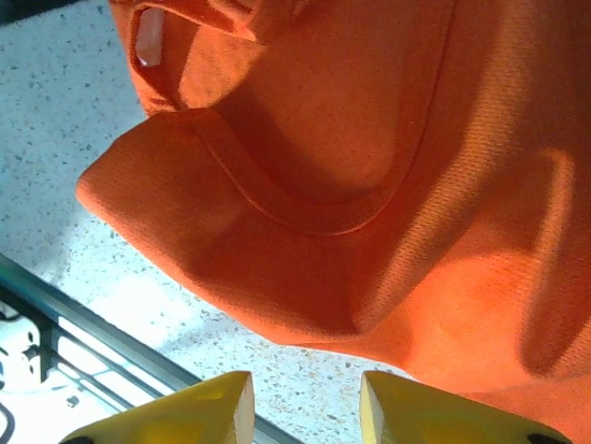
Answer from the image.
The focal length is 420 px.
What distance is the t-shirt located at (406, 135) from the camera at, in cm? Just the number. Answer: 13.6
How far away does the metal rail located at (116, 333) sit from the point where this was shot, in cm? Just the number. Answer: 28.9
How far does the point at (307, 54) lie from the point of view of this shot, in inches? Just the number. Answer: 6.0
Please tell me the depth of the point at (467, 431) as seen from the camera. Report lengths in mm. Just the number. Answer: 68
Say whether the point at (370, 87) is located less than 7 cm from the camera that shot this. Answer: no
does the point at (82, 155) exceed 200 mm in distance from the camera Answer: yes
